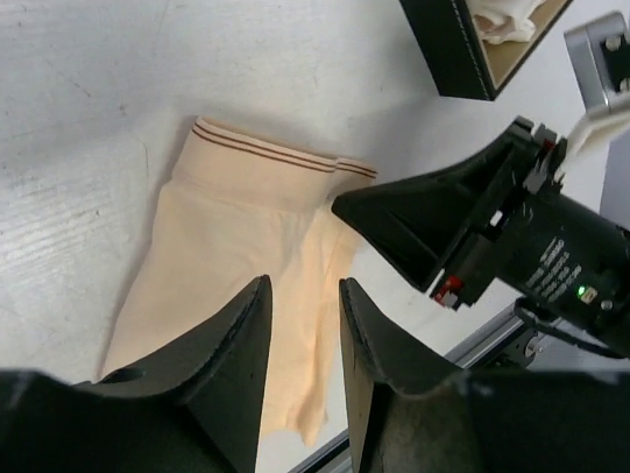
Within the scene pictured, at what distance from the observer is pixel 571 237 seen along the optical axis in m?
0.220

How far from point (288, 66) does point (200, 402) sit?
0.799 feet

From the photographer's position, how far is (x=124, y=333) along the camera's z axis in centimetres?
26.2

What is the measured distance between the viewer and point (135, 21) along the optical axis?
217 millimetres

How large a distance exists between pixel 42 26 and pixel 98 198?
80 millimetres

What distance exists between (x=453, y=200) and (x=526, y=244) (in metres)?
0.043

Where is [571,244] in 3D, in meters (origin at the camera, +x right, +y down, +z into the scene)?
(0.125, 0.004, 0.219)

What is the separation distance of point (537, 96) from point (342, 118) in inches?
9.62

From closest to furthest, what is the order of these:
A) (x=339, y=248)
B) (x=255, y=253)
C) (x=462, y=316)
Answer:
(x=255, y=253) < (x=339, y=248) < (x=462, y=316)

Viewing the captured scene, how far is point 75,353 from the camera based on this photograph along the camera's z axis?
24.9 centimetres

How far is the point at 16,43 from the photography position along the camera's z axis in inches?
7.62

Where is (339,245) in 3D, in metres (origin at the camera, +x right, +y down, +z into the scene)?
(0.018, 0.006, 0.336)

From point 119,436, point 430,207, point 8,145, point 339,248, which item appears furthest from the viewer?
point 339,248

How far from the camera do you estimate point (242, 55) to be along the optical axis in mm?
254

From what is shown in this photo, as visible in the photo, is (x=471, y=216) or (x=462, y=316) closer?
(x=471, y=216)

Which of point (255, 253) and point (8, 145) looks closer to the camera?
point (8, 145)

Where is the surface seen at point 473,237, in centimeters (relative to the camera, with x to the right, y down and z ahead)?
(8.0, 0.0, 23.1)

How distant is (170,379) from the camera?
0.071 metres

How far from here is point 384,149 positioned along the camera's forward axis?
34.0cm

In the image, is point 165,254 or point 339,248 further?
point 339,248

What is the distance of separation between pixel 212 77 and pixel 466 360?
0.419 m

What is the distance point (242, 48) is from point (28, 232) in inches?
5.70

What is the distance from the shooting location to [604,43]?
189 millimetres
